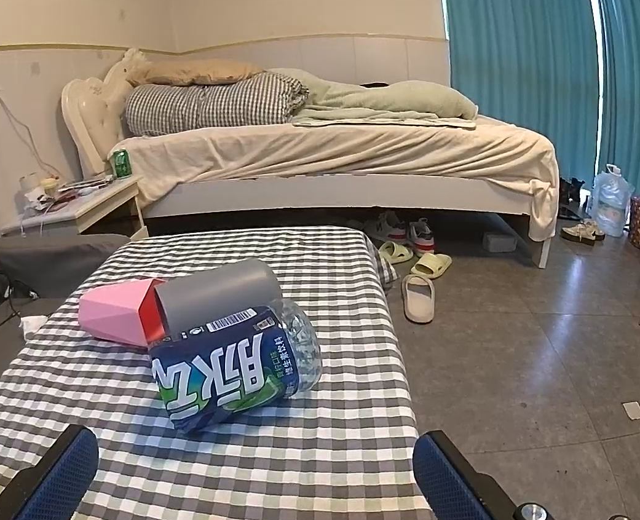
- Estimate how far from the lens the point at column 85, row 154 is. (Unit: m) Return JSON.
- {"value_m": 1.42}
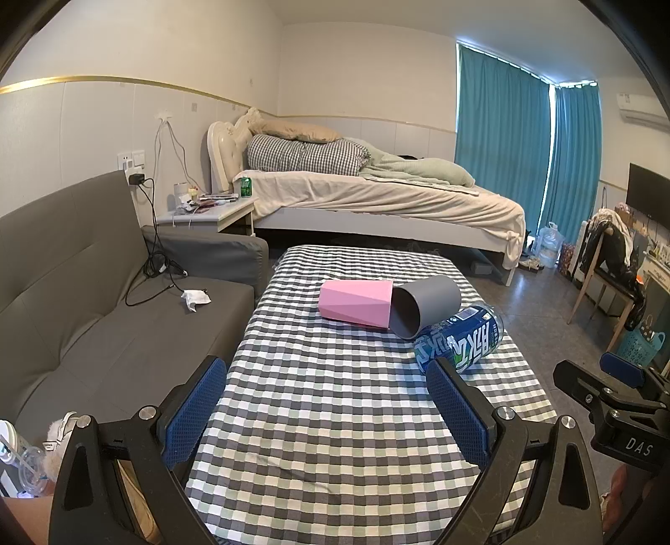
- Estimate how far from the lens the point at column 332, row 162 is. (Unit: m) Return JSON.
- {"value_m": 1.53}
